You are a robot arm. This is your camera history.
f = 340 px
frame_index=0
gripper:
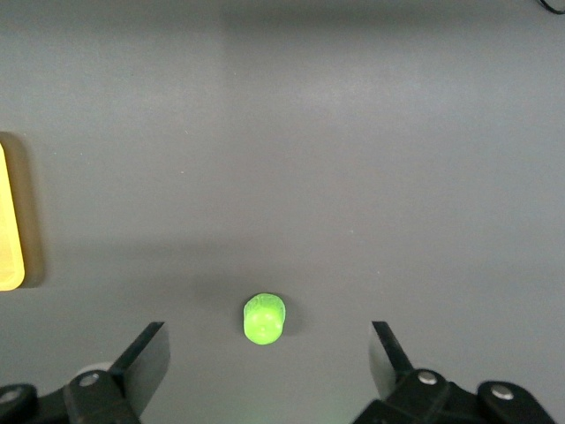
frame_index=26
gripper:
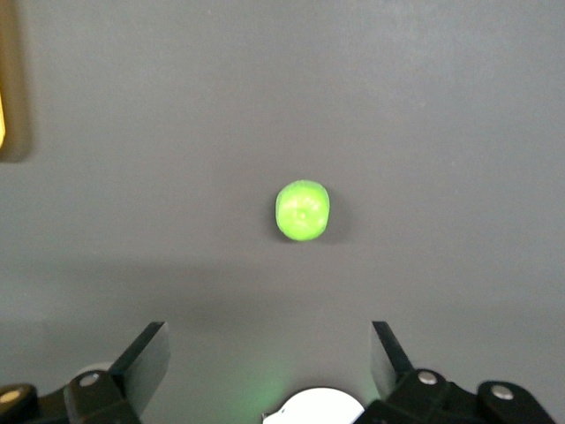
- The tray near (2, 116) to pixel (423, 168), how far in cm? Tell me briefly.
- The tray near (2, 116) and pixel (423, 168) are 55.9 centimetres apart.
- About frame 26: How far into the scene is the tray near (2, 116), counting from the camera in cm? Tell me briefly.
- The depth at the tray near (2, 116) is 44.7 centimetres.
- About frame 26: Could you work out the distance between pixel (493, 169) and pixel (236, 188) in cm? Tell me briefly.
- Pixel (493, 169) and pixel (236, 188) are 34.1 centimetres apart.
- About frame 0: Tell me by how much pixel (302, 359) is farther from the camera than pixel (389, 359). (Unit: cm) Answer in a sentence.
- Behind pixel (389, 359), at a greater camera distance, sits pixel (302, 359), by 50.0 centimetres.
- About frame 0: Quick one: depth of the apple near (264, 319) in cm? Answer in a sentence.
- From where the picture was taken, the apple near (264, 319) is about 53.6 centimetres away.
